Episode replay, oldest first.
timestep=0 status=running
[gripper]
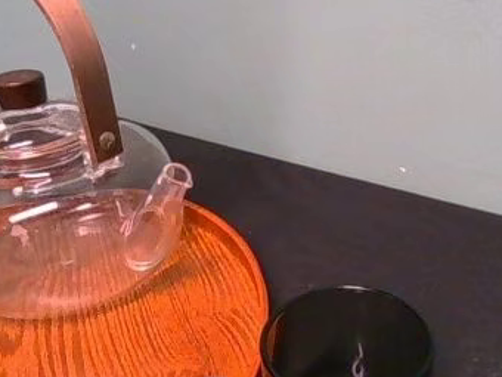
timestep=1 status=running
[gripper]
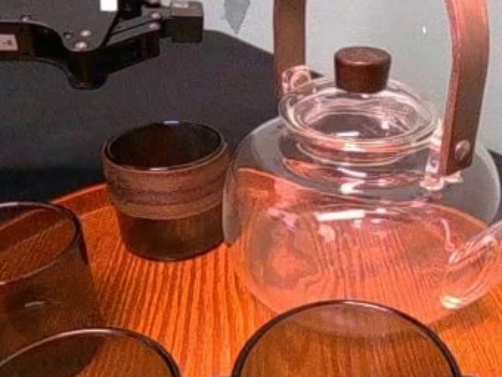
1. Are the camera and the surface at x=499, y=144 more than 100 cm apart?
nope
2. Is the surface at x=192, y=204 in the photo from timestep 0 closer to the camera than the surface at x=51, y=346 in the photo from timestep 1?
nope
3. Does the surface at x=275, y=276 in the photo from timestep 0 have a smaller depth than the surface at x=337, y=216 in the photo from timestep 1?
nope
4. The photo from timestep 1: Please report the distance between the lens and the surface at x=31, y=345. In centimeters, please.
~20 cm
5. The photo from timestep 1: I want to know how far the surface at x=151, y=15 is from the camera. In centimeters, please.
~34 cm
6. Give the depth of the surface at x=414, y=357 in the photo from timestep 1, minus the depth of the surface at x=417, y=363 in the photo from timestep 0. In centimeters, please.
-4 cm
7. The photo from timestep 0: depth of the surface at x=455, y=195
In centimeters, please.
~42 cm
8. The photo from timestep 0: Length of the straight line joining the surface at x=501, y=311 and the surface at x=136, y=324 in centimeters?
~20 cm
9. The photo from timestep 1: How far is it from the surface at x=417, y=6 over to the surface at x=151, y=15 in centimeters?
~28 cm
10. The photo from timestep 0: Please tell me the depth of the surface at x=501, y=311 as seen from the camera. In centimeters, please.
~30 cm
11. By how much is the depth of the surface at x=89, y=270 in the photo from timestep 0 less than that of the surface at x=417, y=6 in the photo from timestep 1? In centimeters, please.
20 cm
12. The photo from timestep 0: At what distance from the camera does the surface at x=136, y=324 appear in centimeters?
~33 cm
